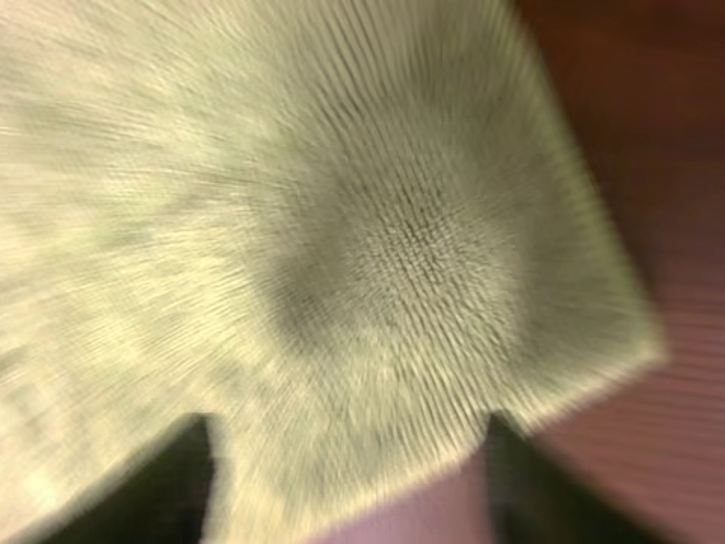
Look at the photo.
The photo places the spot at pixel (322, 309) at a depth of 130 millimetres.
The spot at pixel (322, 309) and the spot at pixel (487, 346) are 44 millimetres apart.
Taking depth into account, the spot at pixel (410, 339) and the spot at pixel (328, 171) are 49 millimetres apart.
The spot at pixel (410, 339) lies at roughly 131 millimetres from the camera.
Between the spot at pixel (487, 346) and the spot at pixel (126, 26), the one that comes first in depth is the spot at pixel (126, 26).
